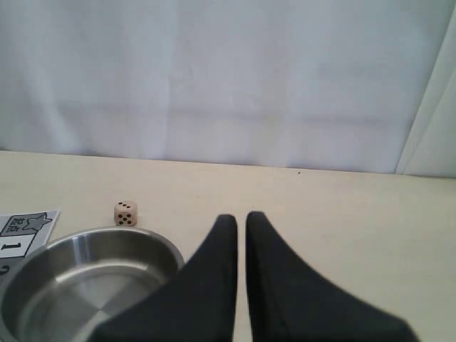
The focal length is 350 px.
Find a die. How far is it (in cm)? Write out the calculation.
Location: (125, 209)
Opposite edges: (114, 213), (137, 213)
Apparent size = 137 - 114 = 23 px
Physical size: about 3.1 cm
Distance = focal length * physical size / apparent size = 350 * 3.1 / 23 = 47.2 cm
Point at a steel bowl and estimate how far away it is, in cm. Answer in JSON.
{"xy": [83, 278], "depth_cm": 40.6}
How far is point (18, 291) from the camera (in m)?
0.35
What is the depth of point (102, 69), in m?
0.64
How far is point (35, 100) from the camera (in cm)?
67.6
